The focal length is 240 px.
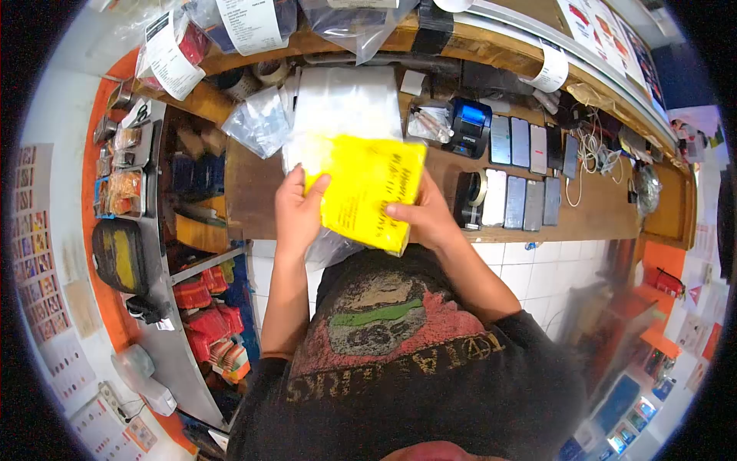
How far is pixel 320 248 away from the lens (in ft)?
1.480

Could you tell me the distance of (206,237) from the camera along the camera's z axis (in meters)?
1.178

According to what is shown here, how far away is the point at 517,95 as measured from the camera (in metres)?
0.583

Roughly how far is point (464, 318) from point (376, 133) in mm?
505

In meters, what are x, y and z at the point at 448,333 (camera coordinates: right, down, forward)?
(0.080, 0.119, 0.229)

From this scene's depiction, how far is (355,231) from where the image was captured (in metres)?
0.325

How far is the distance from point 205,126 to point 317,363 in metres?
1.419

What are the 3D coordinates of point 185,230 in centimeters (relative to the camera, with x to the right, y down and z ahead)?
(-115.8, 3.3, 111.1)

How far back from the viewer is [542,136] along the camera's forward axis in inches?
23.91

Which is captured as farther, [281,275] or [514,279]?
[514,279]

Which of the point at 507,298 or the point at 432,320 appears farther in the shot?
the point at 507,298

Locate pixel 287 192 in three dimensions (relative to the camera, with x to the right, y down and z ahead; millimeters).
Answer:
(-117, -43, 302)

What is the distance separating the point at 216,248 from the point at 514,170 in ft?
5.077

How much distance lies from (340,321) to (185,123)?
1.454 meters

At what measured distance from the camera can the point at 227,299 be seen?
4.511ft

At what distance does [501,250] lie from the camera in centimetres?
146.3

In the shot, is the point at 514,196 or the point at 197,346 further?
the point at 197,346

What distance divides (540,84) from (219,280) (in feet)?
5.839

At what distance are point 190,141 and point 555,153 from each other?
69.45 inches

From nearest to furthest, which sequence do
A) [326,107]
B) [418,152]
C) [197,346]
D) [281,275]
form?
1. [418,152]
2. [281,275]
3. [326,107]
4. [197,346]

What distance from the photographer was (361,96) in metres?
0.570

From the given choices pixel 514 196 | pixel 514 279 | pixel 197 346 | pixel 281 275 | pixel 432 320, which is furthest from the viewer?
pixel 514 279

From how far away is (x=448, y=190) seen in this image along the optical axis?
633 mm
